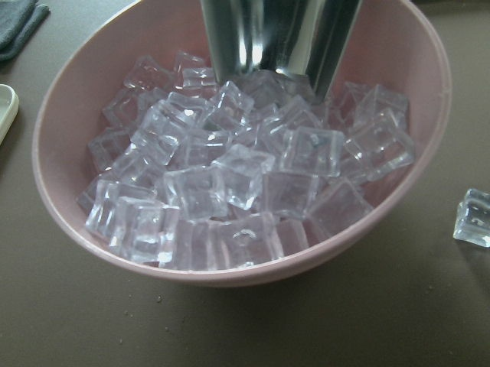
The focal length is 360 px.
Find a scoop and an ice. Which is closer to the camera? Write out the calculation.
Scoop: pixel (289, 37), depth: about 20.3 cm
Ice: pixel (314, 149), depth: about 18.0 cm
Depths: 18.0 < 20.3
Closer: ice
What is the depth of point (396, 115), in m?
0.179
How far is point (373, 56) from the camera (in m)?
0.205
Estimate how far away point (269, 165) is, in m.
0.180
